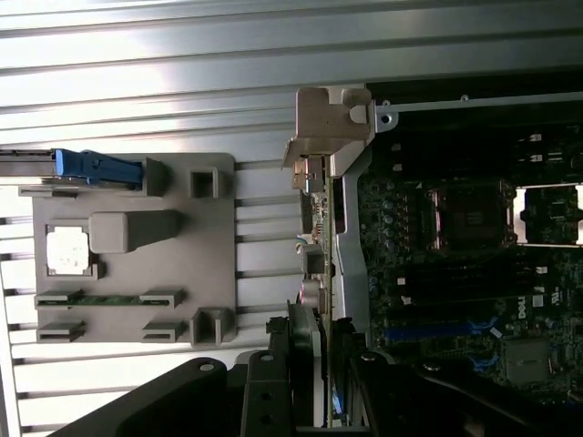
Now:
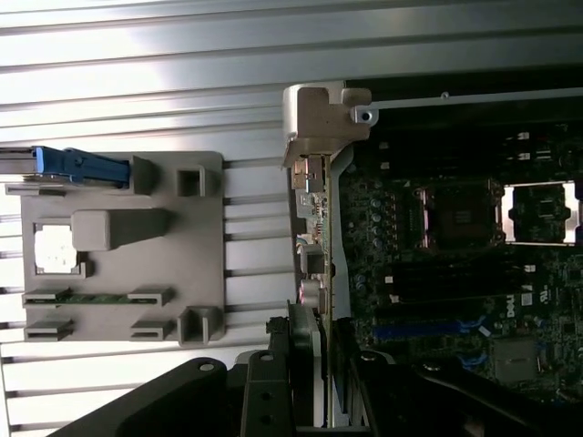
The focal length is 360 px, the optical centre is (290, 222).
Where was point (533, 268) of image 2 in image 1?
[545, 269]
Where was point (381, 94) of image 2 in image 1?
[401, 97]
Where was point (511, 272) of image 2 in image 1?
[522, 274]
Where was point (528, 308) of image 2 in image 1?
[539, 309]
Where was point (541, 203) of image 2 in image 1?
[553, 205]
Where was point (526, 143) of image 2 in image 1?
[538, 145]
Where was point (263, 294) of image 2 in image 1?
[275, 295]
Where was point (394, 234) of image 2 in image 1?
[406, 236]
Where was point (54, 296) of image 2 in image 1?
[66, 297]
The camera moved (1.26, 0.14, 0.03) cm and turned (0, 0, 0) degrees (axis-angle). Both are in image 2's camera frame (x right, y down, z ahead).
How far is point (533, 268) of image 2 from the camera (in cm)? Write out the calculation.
Match in image 1: (545, 269)
Lens distortion: small
Without the rotation = (545, 269) rotated by (0, 0, 0) degrees = (545, 269)
Shift in x = 545 − 533 = 12 px
Pixels from centre = 545 − 290 = 255 px
Depth = (focal length × move right − pixels from centre × move ahead) ÷ shift = (360 × 1.26 − 255 × 0.03) ÷ 12 = (453.6 − 7.65) ÷ 12 = 445.95 ÷ 12 = 37.2 cm
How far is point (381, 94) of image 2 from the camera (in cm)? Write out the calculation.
Match in image 1: (401, 97)
Lens distortion: small
Without the rotation = (401, 97) rotated by (0, 0, 0) degrees = (401, 97)
Shift in x = 401 − 381 = 20 px
Pixels from centre = 401 − 290 = 111 px
Depth = (focal length × move right − pixels from centre × move ahead) ÷ shift = (360 × 1.26 − 111 × 0.03) ÷ 20 = (453.6 − 3.33) ÷ 20 = 450.27 ÷ 20 = 22.5 cm
